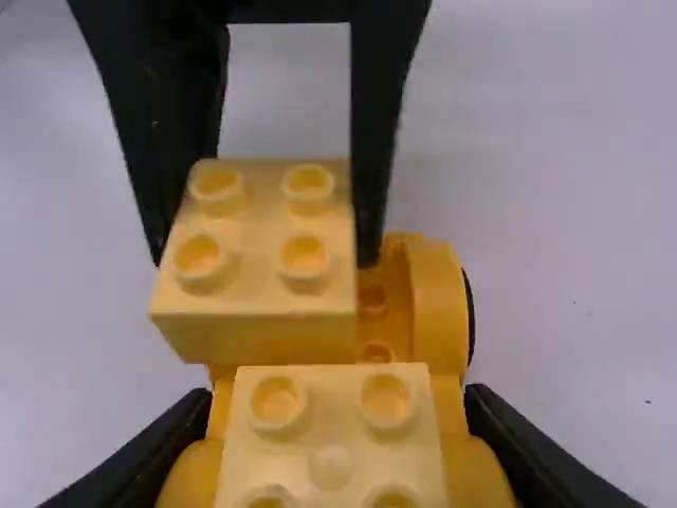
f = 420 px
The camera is 101 millimeters above the tabletop.
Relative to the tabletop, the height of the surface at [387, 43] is 70 millimeters.
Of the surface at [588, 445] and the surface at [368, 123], the surface at [588, 445] is lower.
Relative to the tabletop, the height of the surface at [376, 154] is 55 millimeters.
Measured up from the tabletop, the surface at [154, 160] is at 58 millimeters.
